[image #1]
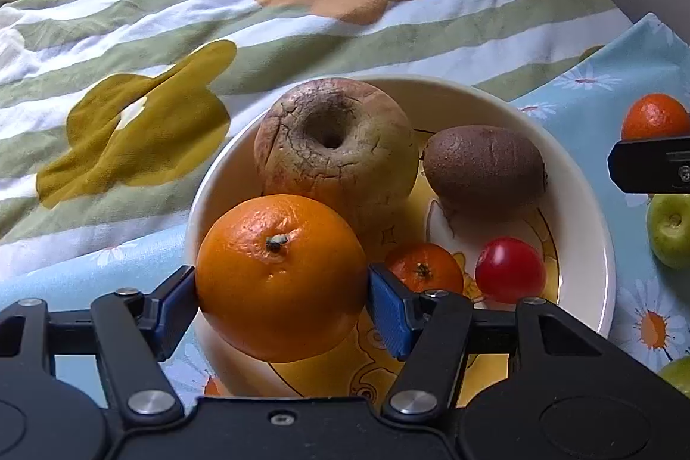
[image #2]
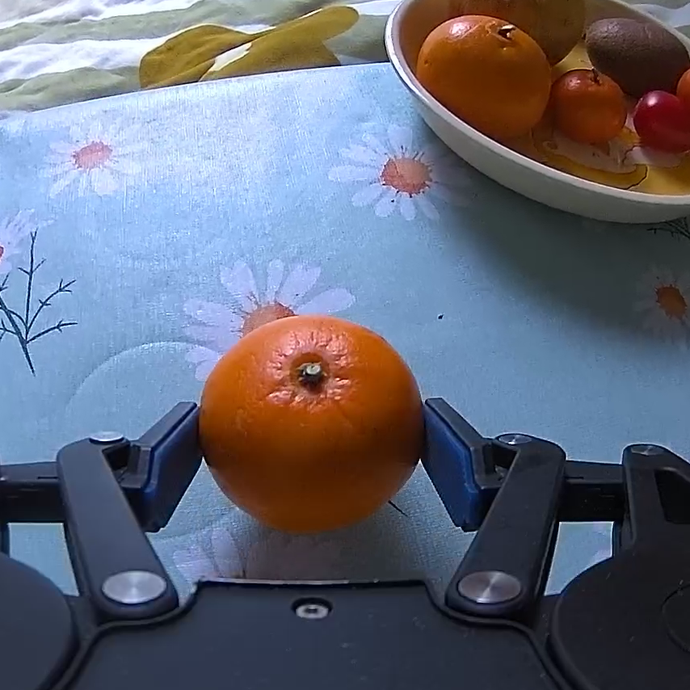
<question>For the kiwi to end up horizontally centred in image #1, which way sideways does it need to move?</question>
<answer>left</answer>
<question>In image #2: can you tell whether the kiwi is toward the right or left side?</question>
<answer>right</answer>
